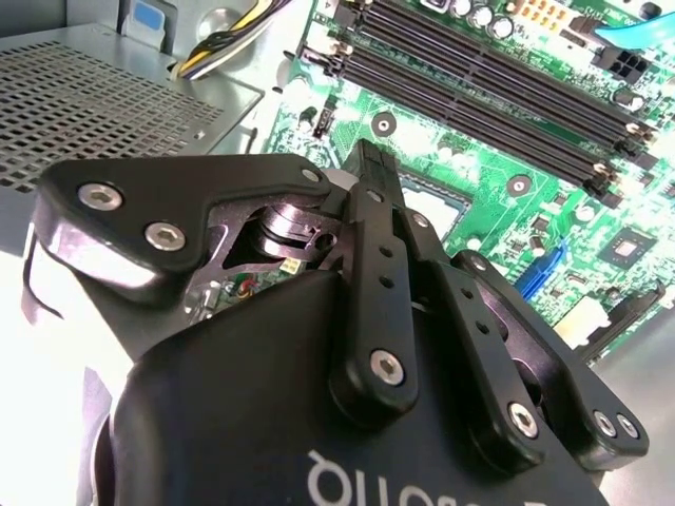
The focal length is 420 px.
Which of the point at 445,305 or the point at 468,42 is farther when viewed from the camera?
the point at 468,42

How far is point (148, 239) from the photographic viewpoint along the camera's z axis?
7.4cm

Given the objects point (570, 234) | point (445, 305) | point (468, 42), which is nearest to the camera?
point (445, 305)

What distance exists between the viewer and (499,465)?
7.2cm

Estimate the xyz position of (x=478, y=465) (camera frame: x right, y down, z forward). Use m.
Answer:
(0.025, 0.037, 0.072)

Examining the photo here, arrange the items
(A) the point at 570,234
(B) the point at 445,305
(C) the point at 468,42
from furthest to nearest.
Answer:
1. (A) the point at 570,234
2. (C) the point at 468,42
3. (B) the point at 445,305

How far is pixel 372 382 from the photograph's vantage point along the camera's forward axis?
6.7 cm

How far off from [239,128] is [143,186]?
142 mm

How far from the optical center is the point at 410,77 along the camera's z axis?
18.4 cm

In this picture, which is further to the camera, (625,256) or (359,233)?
(625,256)

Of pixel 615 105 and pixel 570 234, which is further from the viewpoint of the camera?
pixel 570 234

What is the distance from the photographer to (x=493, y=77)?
180 millimetres

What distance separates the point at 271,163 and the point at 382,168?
0.057 metres

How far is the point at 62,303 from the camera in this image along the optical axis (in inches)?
2.96

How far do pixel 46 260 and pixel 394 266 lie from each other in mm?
71

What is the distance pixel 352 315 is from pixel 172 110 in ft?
0.397

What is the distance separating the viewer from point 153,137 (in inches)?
5.43

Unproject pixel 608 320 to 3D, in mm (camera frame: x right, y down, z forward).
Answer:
(157, 40, 239)

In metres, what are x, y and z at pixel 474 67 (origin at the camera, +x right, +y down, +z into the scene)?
(0.060, -0.079, 0.178)

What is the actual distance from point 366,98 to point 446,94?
0.036 m

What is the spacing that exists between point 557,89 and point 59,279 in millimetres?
196

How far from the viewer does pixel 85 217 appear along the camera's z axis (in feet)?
0.230

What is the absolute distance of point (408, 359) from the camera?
0.076 m
